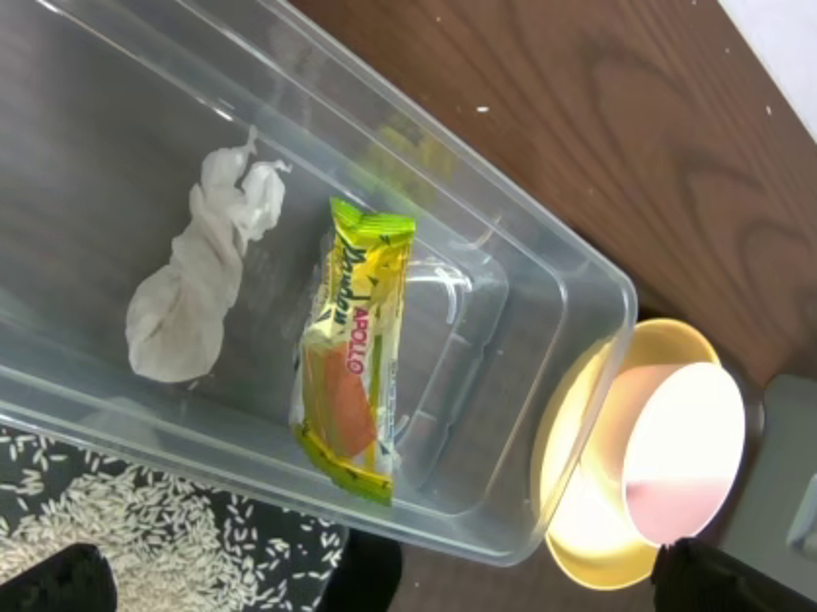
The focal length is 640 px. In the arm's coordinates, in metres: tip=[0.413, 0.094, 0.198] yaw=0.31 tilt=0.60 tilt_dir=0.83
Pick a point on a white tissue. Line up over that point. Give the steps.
White tissue: at (186, 295)
Going straight down, the gripper lands at: (144, 370)
Error right in the image ≈ 0.017 m
Error up in the image ≈ 0.028 m
Image right, in the arm's axes = (cos(yaw), sin(yaw)) = (cos(0.31), sin(0.31)) = (0.952, 0.305)
Image up, in the arm's axes = (-sin(yaw), cos(yaw)) = (-0.305, 0.952)
Move = error right * image right + error up * image up = 0.017 * (0.952, 0.305) + 0.028 * (-0.305, 0.952) = (0.008, 0.032) m
New position = tip + move = (0.413, 0.094) + (0.008, 0.032) = (0.421, 0.126) m
Distance to move = sqrt(0.008^2 + 0.032^2) = 0.033 m
Already lined up (within 0.02 m)? 0.033 >= 0.02, so no
